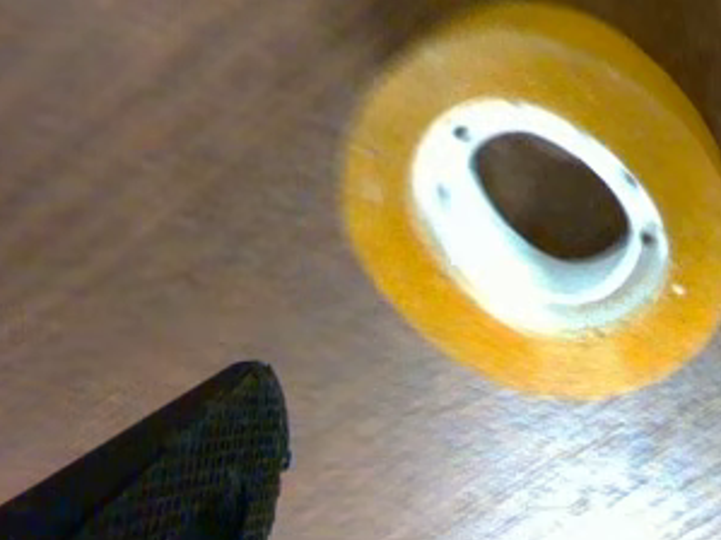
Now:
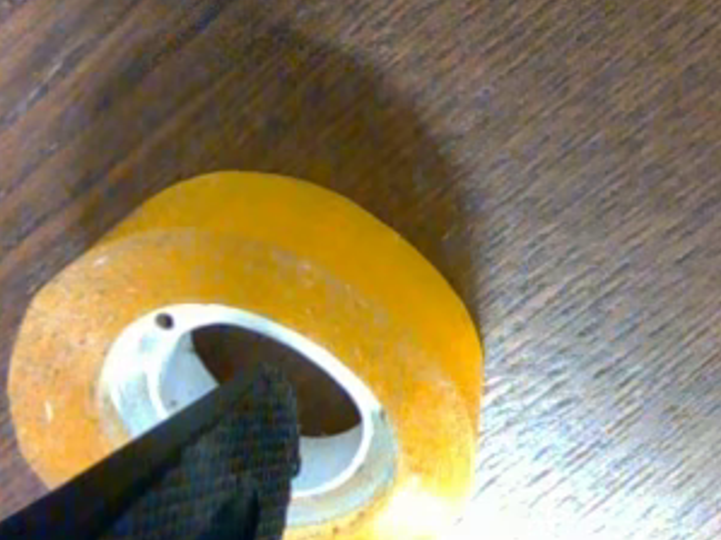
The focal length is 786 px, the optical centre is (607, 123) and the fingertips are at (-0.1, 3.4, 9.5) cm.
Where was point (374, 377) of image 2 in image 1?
[657, 188]
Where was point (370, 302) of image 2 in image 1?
[662, 115]
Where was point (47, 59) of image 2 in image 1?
out of view
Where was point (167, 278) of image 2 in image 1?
[486, 77]
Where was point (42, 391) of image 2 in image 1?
[366, 169]
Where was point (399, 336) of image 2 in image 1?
[684, 149]
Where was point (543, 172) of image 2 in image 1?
out of view
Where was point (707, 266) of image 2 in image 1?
out of view
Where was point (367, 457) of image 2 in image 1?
[633, 271]
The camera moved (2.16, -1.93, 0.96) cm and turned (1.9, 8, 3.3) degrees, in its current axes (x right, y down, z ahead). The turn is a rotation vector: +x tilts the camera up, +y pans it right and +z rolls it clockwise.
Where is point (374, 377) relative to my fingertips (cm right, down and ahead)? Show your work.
Same point in image 1: (657, 188)
Lens distortion: small
Corrected for the turn = (657, 188) rotated by (-1.9, -8, -3.3) degrees = (552, 215)
Parallax in x = 552 − 374 = 178 px
Pixels from centre = 552 − 607 = -55 px
Depth = (focal length × move right − pixels from centre × move ahead) ÷ parallax = (786 × 2.16 − (-55) × 0.96) ÷ 178 = (1697.76 − (-52.8)) ÷ 178 = 1750.56 ÷ 178 = 9.8 cm
Right of the camera = (x − centre x) × depth ÷ focal length = (374 − 607) × 9.8 ÷ 786 = -2.9 cm
Down from the camera = (y − centre y) × depth ÷ focal length = (377 − 123) × 9.8 ÷ 786 = 3.2 cm
From the fingertips = (right, down, depth) − fingertips = (-2.9, 3.2, 9.8) − (-0.1, 3.4, 9.5) = (-2.8, -0.2, 0.3) cm
Would the fingertips close on that exact spot? maybe
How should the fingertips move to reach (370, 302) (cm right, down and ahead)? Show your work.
Same point in image 1: (662, 115)
Lens distortion: small
Corrected for the turn = (662, 115) rotated by (-1.9, -8, -3.3) degrees = (552, 141)
Parallax in x = 552 − 370 = 182 px
Pixels from centre = 552 − 607 = -55 px
Depth = (focal length × move right − pixels from centre × move ahead) ÷ parallax = (786 × 2.16 − (-55) × 0.96) ÷ 182 = (1697.76 − (-52.8)) ÷ 182 = 1750.56 ÷ 182 = 9.6 cm
Right of the camera = (x − centre x) × depth ÷ focal length = (370 − 607) × 9.6 ÷ 786 = -2.9 cm
Down from the camera = (y − centre y) × depth ÷ focal length = (302 − 123) × 9.6 ÷ 786 = 2.2 cm
From the fingertips = (right, down, depth) − fingertips = (-2.9, 2.2, 9.6) − (-0.1, 3.4, 9.5) = (-2.8, -1.2, 0.1) cm
Would the fingertips close on that exact spot? maybe
